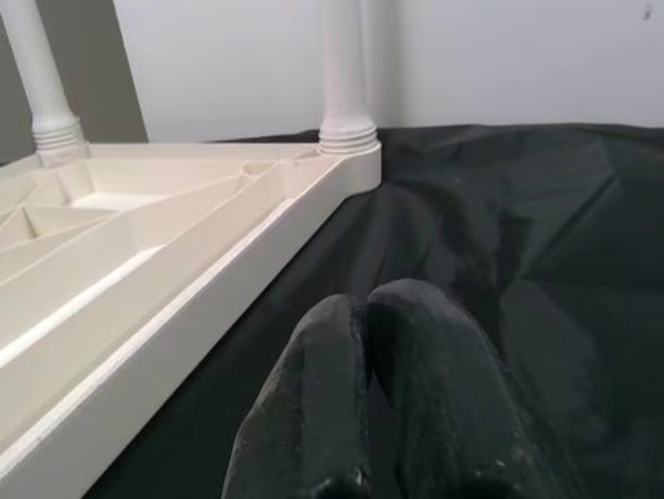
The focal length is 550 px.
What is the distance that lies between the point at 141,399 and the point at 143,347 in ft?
0.069

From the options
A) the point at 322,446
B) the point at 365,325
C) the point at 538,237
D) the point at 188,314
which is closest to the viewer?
the point at 322,446

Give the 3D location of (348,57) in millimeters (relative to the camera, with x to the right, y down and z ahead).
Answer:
(13, -157, 448)

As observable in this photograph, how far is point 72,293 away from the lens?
1.107 ft

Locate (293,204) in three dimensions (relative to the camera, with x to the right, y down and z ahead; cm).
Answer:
(-2.5, -2.8, 34.7)

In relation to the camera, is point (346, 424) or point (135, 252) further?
point (135, 252)

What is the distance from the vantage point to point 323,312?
8.7 cm

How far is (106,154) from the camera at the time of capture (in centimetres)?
54.3

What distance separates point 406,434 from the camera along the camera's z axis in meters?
0.069

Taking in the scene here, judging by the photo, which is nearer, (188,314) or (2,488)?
(2,488)

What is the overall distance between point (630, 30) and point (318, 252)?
394 millimetres

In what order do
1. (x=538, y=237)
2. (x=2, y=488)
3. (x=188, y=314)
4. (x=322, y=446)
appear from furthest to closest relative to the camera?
(x=538, y=237) > (x=188, y=314) > (x=2, y=488) > (x=322, y=446)

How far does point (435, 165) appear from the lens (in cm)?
49.2

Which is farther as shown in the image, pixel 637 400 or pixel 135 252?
pixel 135 252

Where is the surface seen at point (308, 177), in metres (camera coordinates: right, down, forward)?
(-0.019, -0.057, 0.436)

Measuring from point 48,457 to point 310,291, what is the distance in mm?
167

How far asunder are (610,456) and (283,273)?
0.203m

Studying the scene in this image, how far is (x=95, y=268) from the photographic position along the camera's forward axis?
356 millimetres

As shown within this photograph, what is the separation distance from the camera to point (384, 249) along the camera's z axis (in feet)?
1.171

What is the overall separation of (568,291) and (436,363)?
25.6 centimetres

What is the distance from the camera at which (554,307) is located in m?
0.283

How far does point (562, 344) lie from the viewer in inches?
10.00

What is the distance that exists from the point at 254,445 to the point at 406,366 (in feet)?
0.074
